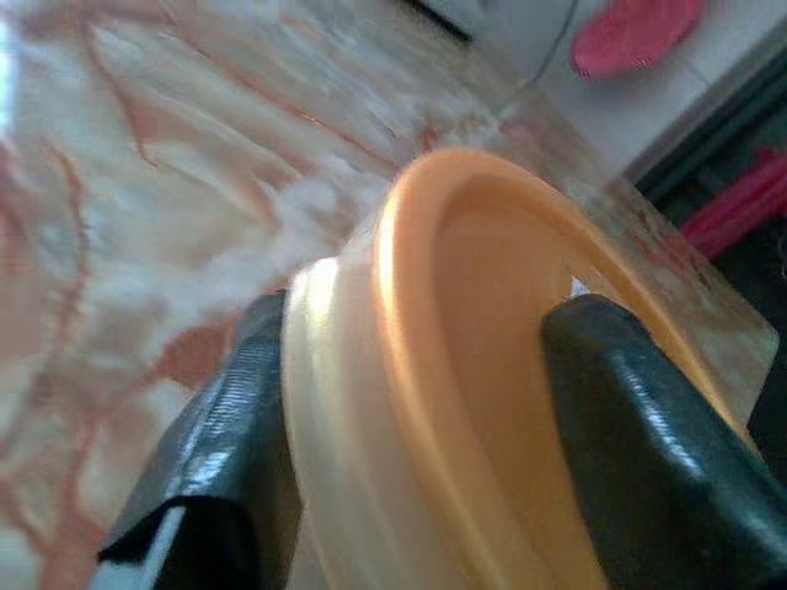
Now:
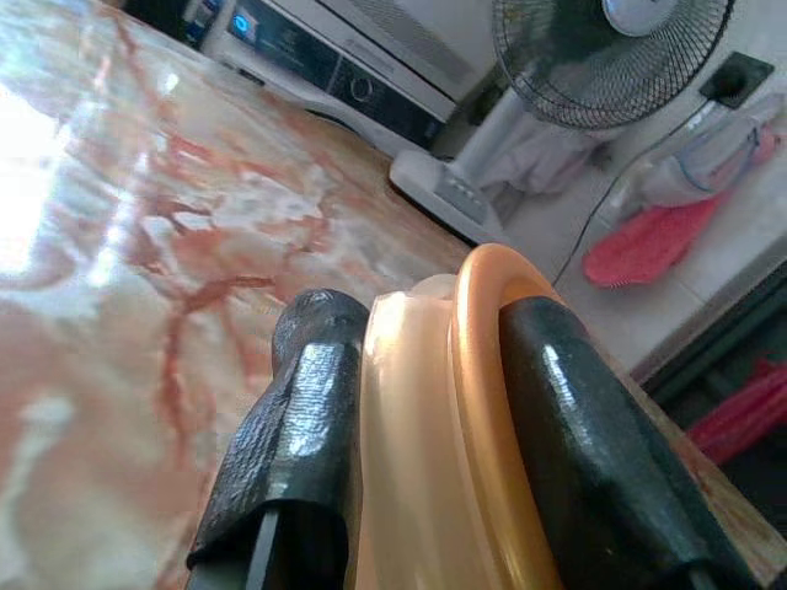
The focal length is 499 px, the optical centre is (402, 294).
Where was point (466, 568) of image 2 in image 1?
moved
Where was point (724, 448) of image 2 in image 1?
[719, 241]
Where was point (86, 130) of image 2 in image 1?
out of view
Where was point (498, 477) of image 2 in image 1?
moved
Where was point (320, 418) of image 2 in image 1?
on the gripper
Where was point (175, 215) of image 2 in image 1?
out of view
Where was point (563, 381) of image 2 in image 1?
on the gripper
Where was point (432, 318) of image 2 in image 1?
moved
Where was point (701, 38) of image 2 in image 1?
out of view
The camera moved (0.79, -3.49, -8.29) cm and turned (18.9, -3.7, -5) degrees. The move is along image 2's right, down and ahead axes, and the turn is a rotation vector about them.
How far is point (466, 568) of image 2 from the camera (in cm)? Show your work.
Match in image 1: it moved, so can't triangulate
Depth ≈ 6.3 cm
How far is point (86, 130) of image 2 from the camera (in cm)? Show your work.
Match in image 1: out of view, so can't triangulate
Depth ≈ 34.3 cm
